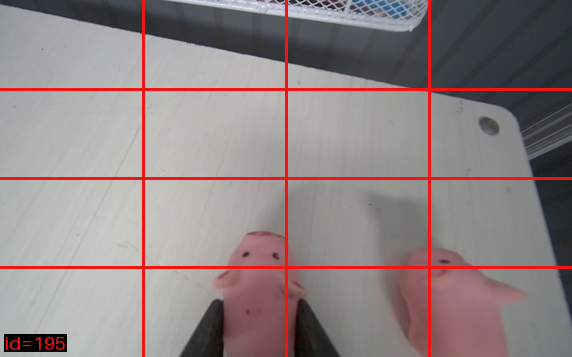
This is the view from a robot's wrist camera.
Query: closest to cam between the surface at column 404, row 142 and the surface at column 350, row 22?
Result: The surface at column 404, row 142 is the nearer one.
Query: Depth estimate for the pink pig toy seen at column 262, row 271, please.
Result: About 78 millimetres.
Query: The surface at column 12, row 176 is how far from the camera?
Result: 108 millimetres or so.
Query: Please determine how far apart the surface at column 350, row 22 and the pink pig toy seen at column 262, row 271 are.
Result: Straight line: 196 millimetres.
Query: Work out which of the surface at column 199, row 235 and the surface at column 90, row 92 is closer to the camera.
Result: The closer one is the surface at column 199, row 235.
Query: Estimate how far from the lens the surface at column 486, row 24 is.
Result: The depth is 323 millimetres.
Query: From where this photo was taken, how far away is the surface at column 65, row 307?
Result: Roughly 90 millimetres from the viewpoint.
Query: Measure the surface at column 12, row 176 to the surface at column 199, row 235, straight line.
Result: Best guess: 111 millimetres.
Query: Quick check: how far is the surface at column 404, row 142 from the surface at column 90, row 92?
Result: Just about 204 millimetres.
